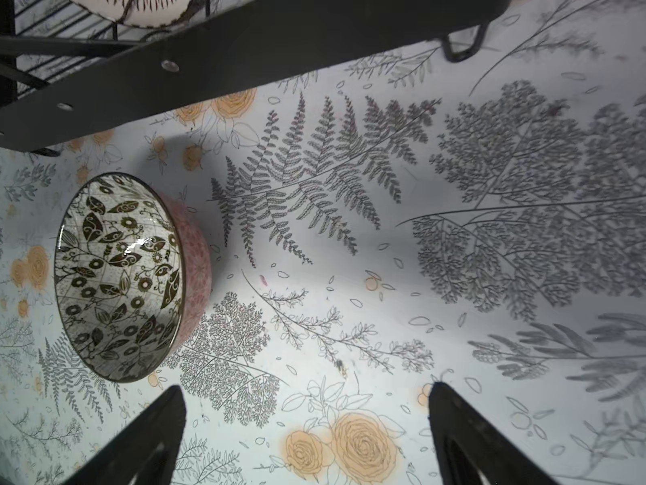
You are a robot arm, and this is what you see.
[INFO] nearer to end effector the dish rack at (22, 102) vs the leaf-patterned bowl at (119, 268): The leaf-patterned bowl.
